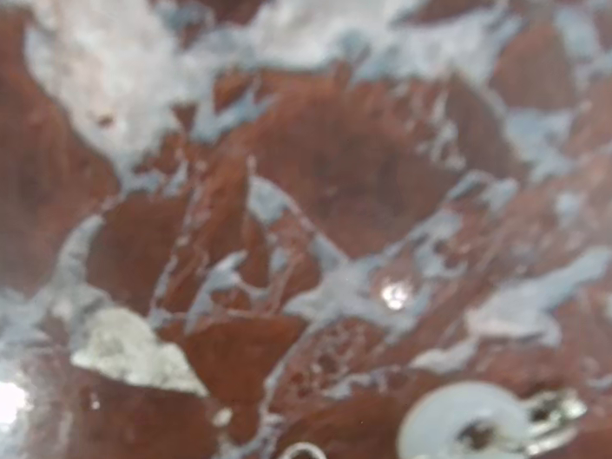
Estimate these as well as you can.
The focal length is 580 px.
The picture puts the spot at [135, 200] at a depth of 6.5 cm.
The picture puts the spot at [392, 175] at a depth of 6.9 cm.
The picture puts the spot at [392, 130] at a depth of 6.8 cm.
